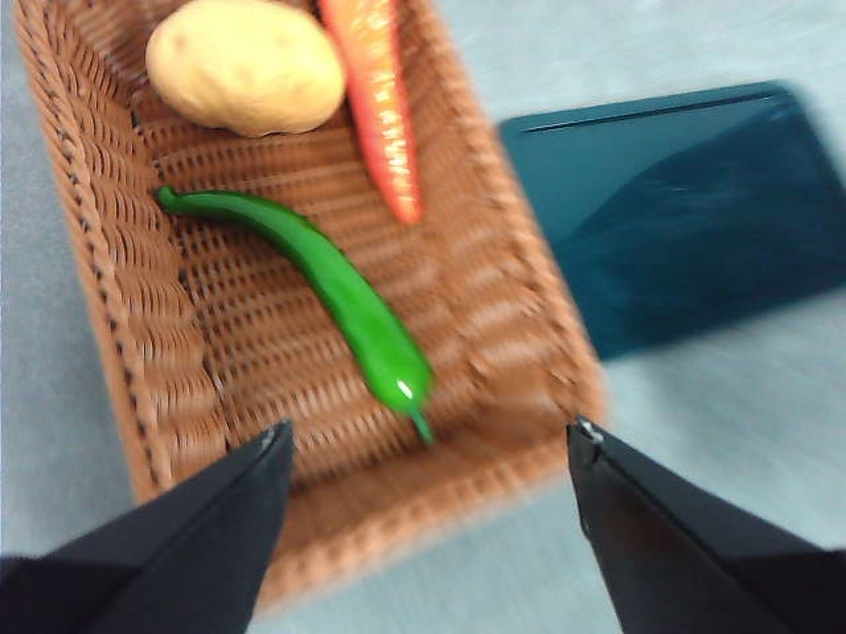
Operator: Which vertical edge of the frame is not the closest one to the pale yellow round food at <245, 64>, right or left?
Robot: Right
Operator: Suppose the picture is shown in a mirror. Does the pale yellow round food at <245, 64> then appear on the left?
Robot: No
